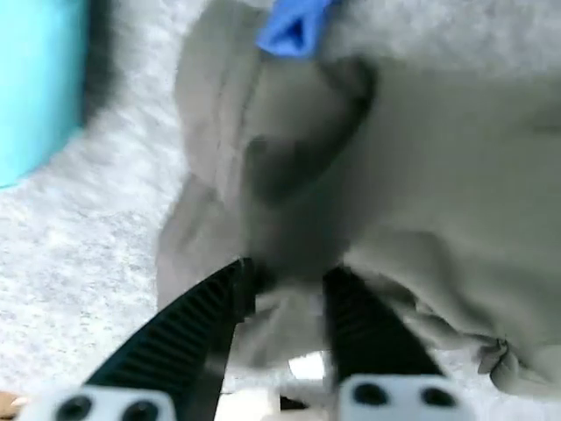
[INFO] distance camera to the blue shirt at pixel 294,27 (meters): 0.101
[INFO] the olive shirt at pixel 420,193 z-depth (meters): 0.133
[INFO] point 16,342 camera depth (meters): 0.209
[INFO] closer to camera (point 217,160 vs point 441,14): point 441,14
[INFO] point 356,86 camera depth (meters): 0.118
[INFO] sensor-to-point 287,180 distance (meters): 0.132
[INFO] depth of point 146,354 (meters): 0.088
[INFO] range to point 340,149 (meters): 0.127
